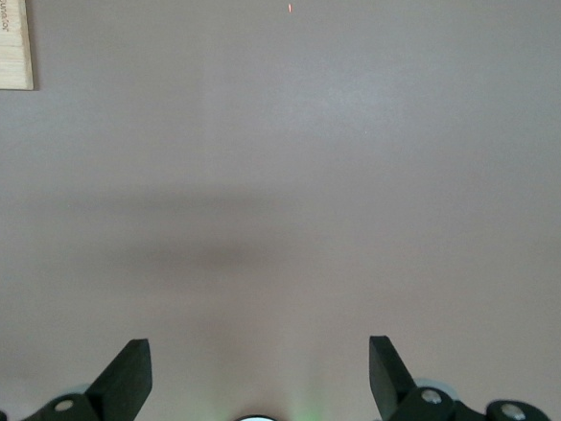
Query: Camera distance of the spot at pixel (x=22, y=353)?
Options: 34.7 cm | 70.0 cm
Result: 70.0 cm
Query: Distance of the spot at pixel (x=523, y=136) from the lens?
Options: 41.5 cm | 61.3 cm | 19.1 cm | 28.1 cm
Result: 61.3 cm
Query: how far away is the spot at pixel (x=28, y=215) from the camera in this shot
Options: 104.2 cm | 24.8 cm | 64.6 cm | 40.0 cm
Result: 64.6 cm
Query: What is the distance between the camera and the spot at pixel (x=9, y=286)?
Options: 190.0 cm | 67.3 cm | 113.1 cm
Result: 67.3 cm
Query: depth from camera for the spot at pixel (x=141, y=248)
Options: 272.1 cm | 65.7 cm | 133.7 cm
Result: 65.7 cm
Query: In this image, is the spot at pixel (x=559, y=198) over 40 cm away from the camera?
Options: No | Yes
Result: Yes
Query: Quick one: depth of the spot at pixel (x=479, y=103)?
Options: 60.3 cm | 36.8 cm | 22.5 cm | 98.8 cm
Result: 60.3 cm
